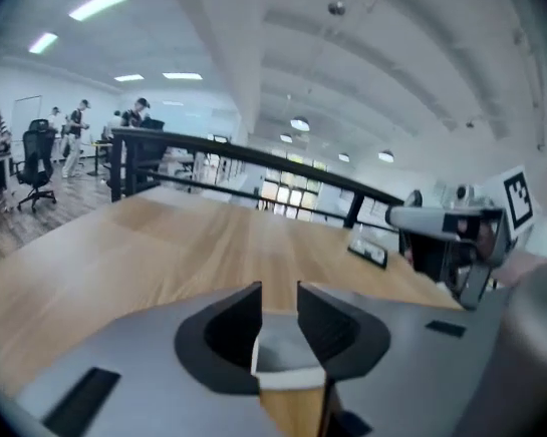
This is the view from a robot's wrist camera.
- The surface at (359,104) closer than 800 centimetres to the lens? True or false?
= true
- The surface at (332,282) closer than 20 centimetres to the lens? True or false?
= false
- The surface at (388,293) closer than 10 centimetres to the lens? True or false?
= false
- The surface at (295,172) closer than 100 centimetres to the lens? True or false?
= true
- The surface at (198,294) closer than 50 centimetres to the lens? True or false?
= true
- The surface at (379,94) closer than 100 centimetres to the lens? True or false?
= false
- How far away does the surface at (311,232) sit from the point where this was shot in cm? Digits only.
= 61.8
